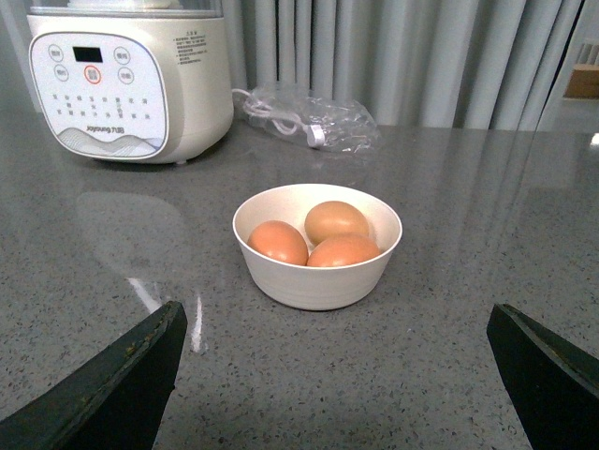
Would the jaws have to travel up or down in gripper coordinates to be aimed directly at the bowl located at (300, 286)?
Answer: Down
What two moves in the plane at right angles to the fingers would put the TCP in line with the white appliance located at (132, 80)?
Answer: Left by 0.187 metres; up by 0.011 metres
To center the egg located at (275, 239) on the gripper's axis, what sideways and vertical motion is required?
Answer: Left by 0.025 metres; down by 0.064 metres
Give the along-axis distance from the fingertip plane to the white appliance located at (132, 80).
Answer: 0.341 metres
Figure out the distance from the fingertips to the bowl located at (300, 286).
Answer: 0.133 metres
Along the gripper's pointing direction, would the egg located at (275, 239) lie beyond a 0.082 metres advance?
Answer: Yes
